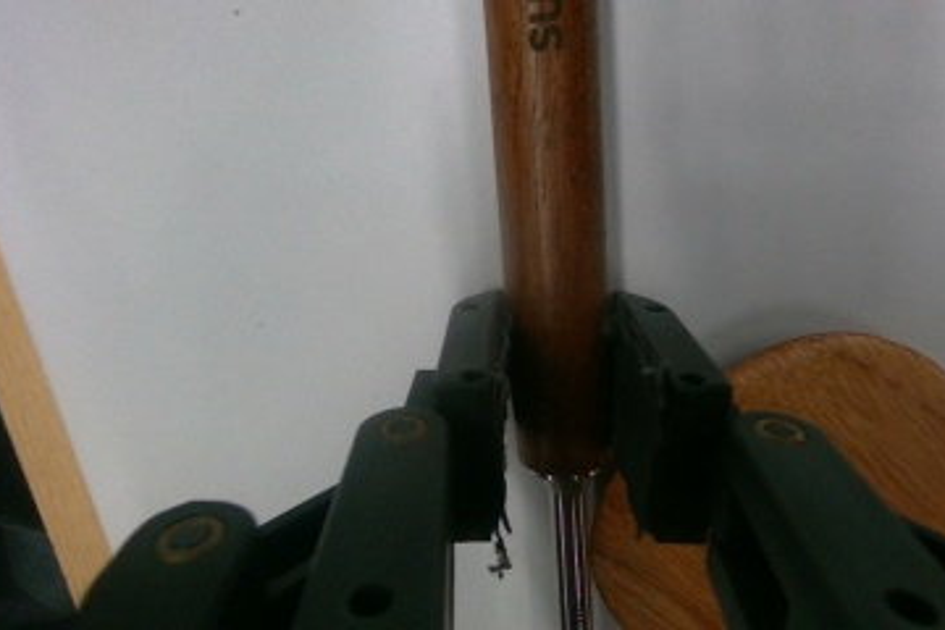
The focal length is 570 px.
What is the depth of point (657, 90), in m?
0.102
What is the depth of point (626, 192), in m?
0.106
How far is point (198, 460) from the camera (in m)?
0.123
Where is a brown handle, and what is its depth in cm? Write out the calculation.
Pixel: (549, 198)
Edges: (501, 238), (603, 234)
Size in pixels = sqrt((603 - 501)^2 + (238 - 234)^2) = 102 px
True size ≈ 1.5 cm
Depth = focal length * true size / size in pixels = 570 * 1.5 / 102 = 8.4 cm
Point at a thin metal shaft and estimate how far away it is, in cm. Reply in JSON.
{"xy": [573, 552], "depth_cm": 9.7}
